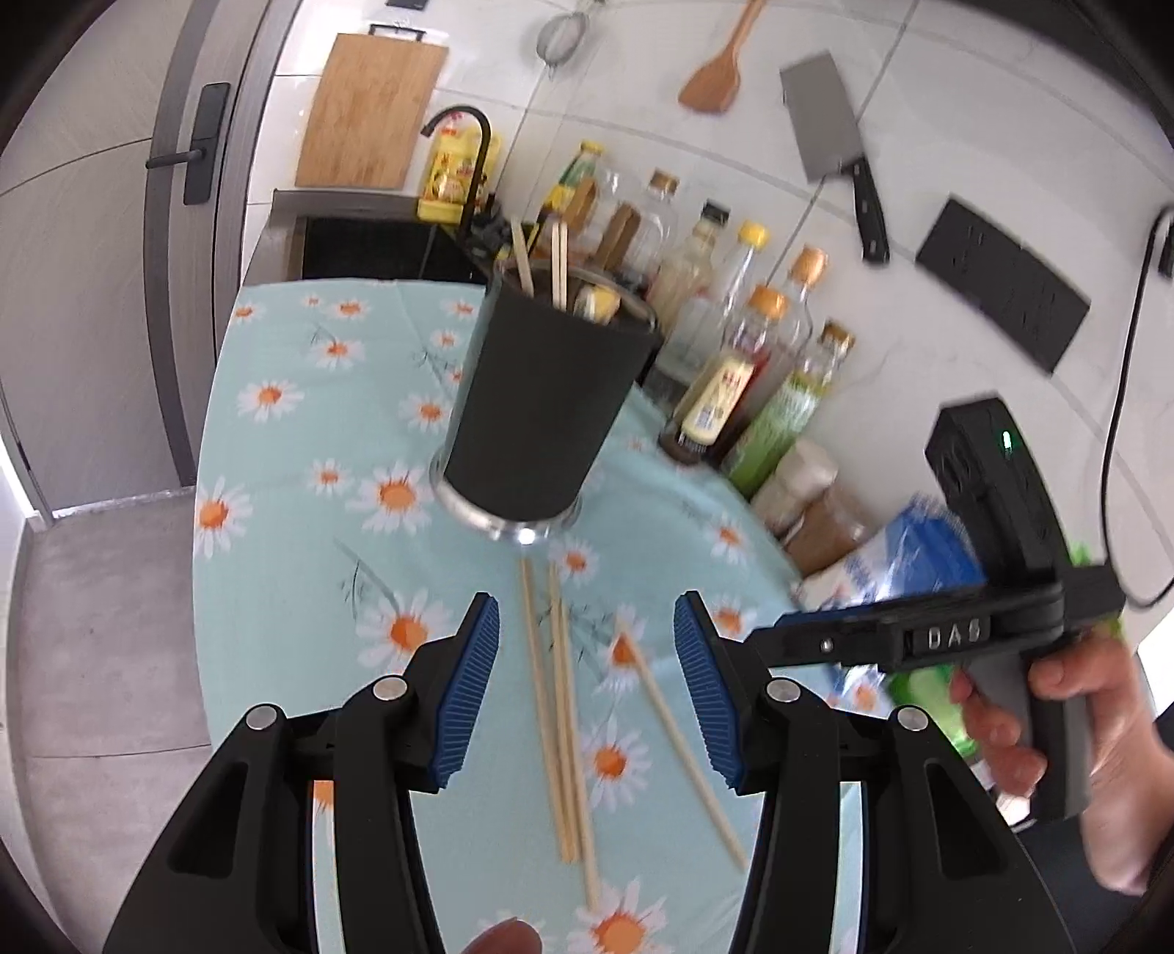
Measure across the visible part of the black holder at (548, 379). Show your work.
Actual span: about 9.9 cm
Opposite edges: (464, 364), (607, 432)
Apparent span = sqrt((607 - 464)^2 + (432 - 364)^2) = 158 px
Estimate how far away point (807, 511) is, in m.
0.399
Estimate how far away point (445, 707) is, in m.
0.076
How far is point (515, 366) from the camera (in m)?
0.238
